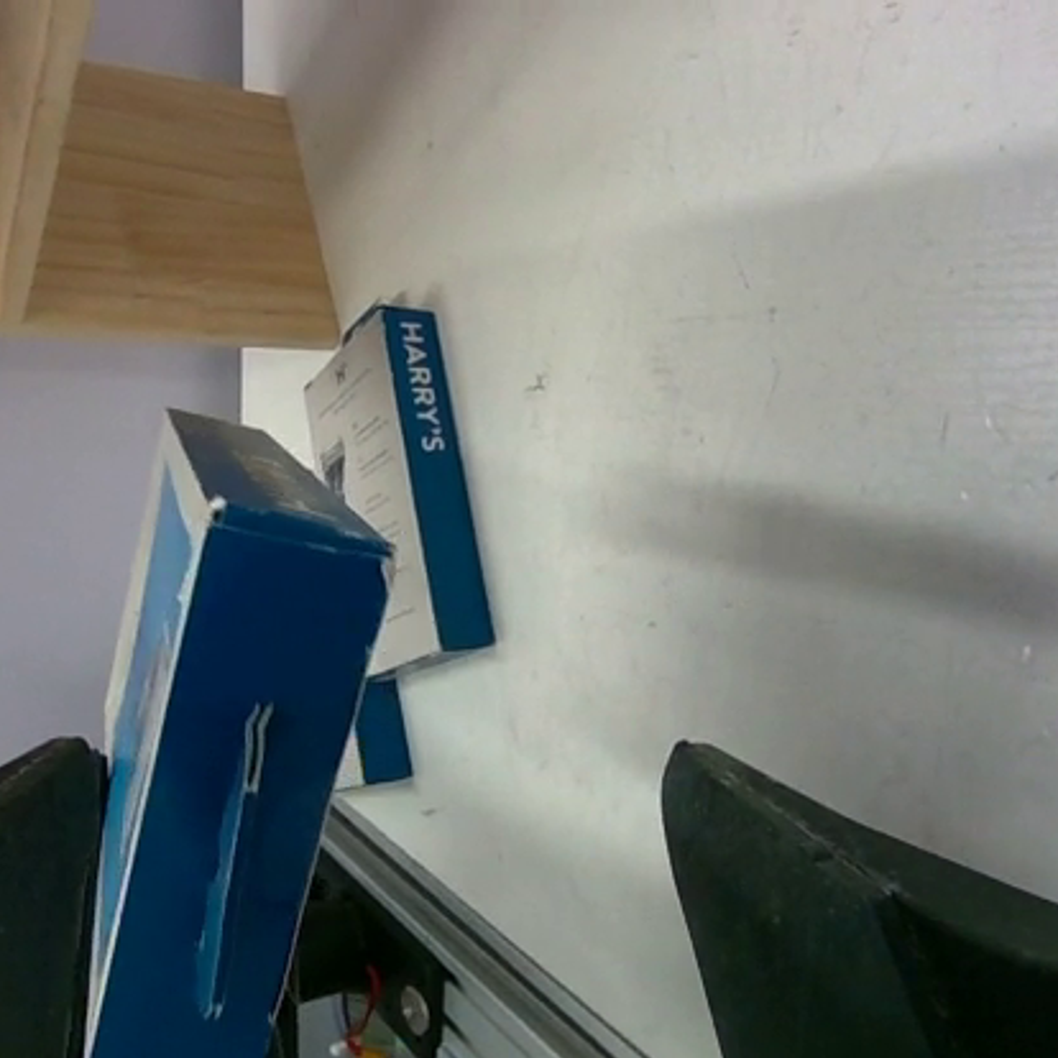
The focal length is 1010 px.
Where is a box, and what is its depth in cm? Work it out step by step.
Position in the image: (376, 407)
Edge pixels: (362, 319), (429, 658)
Apparent size = √((429 − 362)² + (658 − 319)²) = 346 px
True size ≈ 19.1 cm
Distance = focal length × true size ÷ apparent size = 1010 × 19.1 ÷ 346 = 55.8 cm
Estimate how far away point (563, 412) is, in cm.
46.1
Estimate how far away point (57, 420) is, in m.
0.80
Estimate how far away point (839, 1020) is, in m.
0.09
